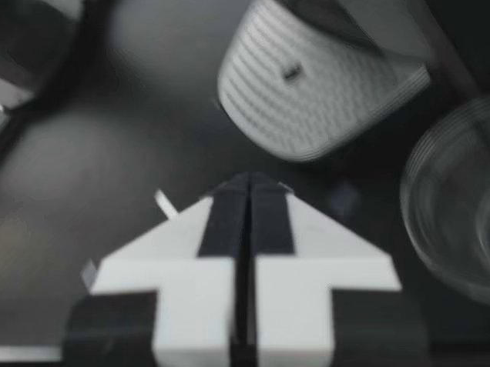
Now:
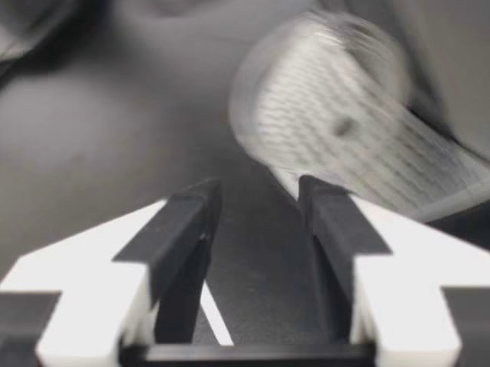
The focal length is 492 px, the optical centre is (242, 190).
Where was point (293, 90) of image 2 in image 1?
[244, 55]
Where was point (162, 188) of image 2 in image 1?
[157, 179]
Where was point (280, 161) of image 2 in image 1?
[241, 118]
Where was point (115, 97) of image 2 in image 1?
[108, 116]
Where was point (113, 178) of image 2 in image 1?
[116, 183]
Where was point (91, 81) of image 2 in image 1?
[88, 109]
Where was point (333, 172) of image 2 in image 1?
[286, 112]
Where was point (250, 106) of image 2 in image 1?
[218, 87]
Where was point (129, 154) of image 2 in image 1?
[126, 159]
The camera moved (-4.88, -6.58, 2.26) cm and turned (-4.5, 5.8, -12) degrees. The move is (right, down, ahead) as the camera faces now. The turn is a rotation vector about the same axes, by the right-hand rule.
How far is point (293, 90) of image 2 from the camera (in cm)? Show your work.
Same point in image 1: (244, 55)
Lens distortion: small
With the camera's turn undone = (244, 55) rotated by (4.5, -5.8, 12) degrees = (227, 11)
Shift in y = 11 - 90 = -79 px
Pixels from centre = 11 - 190 = -179 px
Depth = (focal length * move down - pixels from centre * move ahead) / shift = (492 * (-6.58) - (-179) * 2.26) / (-79) = (-3237.36 - (-404.54)) / (-79) = -2832.82 / (-79) = 35.9 cm
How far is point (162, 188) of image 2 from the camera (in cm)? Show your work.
Same point in image 1: (157, 179)
Lens distortion: small
With the camera's turn undone = (157, 179) rotated by (4.5, -5.8, 12) degrees = (113, 116)
Shift in y = 116 - 188 = -72 px
Pixels from centre = 116 - 190 = -74 px
Depth = (focal length * move down - pixels from centre * move ahead) / shift = (492 * (-6.58) - (-74) * 2.26) / (-72) = (-3237.36 - (-167.24)) / (-72) = -3070.12 / (-72) = 42.6 cm
